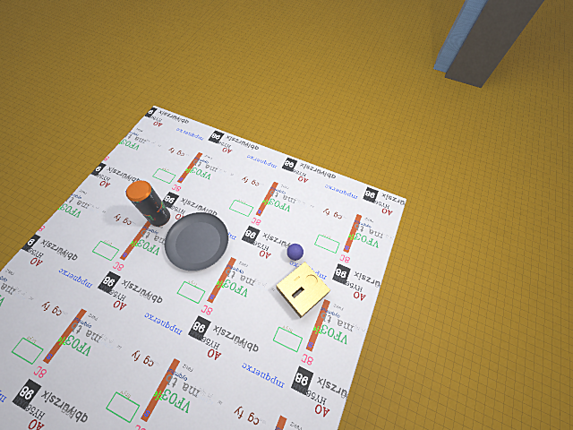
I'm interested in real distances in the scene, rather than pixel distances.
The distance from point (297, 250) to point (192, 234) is 26.6 cm.
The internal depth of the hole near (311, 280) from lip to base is 0.6 cm.
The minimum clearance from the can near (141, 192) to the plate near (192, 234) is 2.2 cm.
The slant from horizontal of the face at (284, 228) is 0°.
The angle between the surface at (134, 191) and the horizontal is 0°.
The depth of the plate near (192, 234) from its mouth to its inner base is 1.3 cm.
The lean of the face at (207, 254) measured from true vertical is 89°.
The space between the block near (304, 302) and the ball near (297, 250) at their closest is 1.5 cm.
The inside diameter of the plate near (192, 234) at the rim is 14.9 cm.
